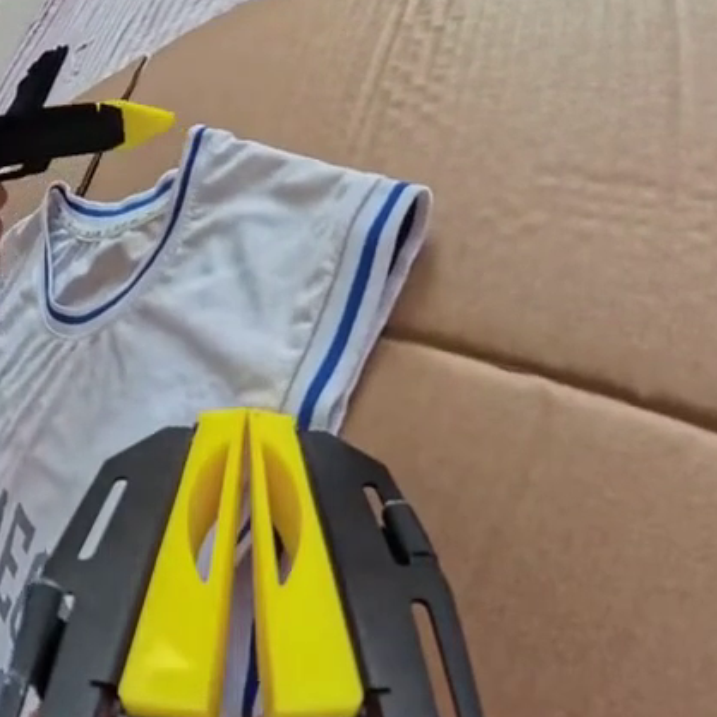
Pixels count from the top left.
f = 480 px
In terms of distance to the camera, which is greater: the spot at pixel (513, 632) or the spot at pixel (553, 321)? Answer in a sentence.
Between the spot at pixel (513, 632) and the spot at pixel (553, 321), the more distant from the lens is the spot at pixel (553, 321).
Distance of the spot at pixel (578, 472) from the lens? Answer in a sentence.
The distance between the lens and the spot at pixel (578, 472) is 5.2 inches.
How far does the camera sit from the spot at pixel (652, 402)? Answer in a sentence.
The estimated depth of the spot at pixel (652, 402) from the camera is 5.0 inches.
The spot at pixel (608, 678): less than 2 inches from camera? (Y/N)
N
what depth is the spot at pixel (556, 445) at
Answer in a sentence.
The spot at pixel (556, 445) has a depth from the camera of 5.4 inches.
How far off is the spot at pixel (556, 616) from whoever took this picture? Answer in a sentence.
The distance between the lens and the spot at pixel (556, 616) is 4.8 inches.
